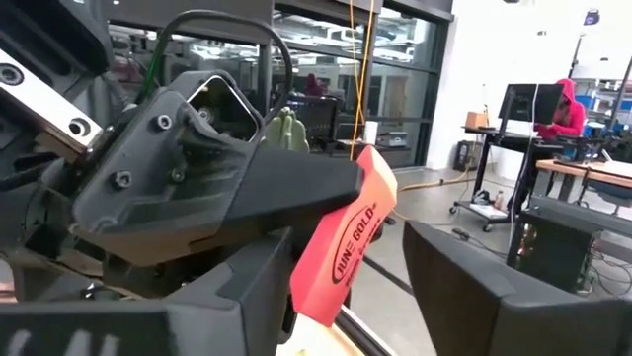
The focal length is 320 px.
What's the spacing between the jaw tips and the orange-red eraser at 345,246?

1.3 cm away.

